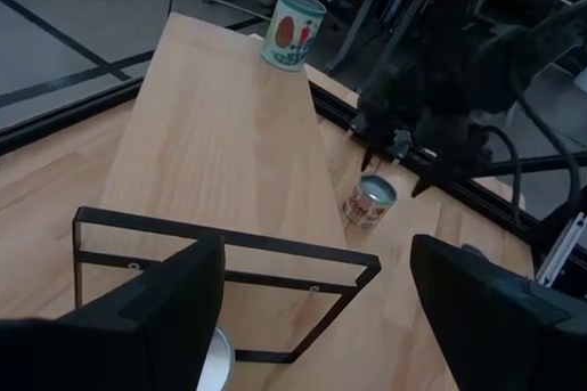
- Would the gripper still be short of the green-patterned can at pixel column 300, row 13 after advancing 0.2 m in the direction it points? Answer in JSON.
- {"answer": true}
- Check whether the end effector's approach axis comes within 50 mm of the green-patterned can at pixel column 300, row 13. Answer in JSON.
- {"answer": false}
